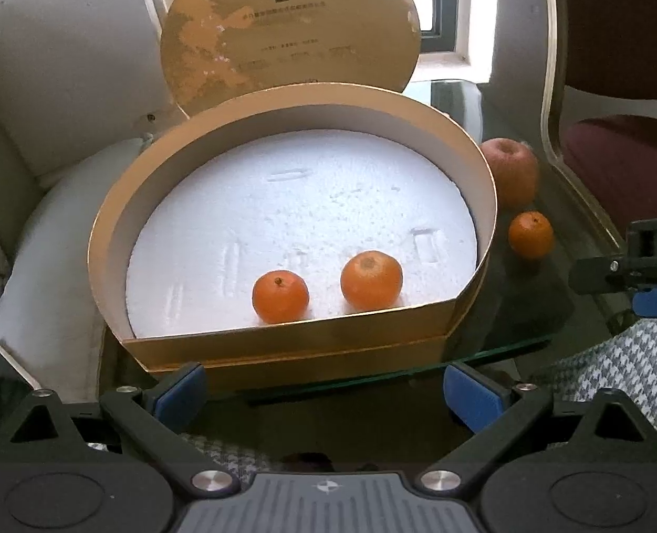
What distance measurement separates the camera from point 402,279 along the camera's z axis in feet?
1.055

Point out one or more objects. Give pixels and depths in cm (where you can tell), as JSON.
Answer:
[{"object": "gold box", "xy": [303, 355], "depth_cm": 25.8}, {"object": "round gold lid", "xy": [290, 28], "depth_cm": 45.0}, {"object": "phone", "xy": [0, 377]}]

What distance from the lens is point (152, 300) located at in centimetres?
33.8

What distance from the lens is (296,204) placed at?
39.1cm

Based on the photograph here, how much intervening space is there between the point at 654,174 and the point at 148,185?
0.644 m

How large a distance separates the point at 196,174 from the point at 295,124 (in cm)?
13.6

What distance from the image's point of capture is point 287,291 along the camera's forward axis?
0.942 feet

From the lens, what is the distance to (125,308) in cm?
33.4

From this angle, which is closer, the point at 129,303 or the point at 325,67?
the point at 129,303

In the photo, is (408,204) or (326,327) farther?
(408,204)

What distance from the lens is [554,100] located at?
0.473 m

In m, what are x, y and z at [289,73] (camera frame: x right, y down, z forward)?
(-0.051, -0.251, 0.463)

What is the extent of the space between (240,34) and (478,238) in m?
0.401

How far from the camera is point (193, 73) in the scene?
464mm

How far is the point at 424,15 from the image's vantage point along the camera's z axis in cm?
59.6

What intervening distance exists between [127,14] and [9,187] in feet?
1.197

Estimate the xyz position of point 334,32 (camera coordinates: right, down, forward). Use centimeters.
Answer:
(0.7, -30.9, 45.1)

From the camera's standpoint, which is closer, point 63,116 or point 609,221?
point 609,221
